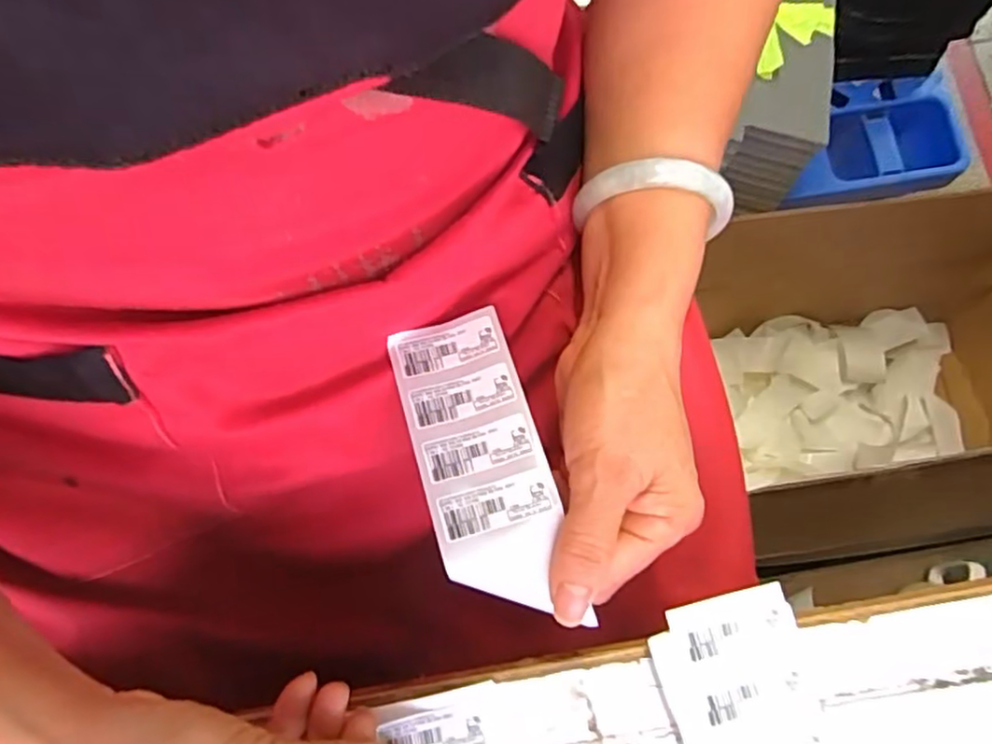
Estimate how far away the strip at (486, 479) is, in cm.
28.5
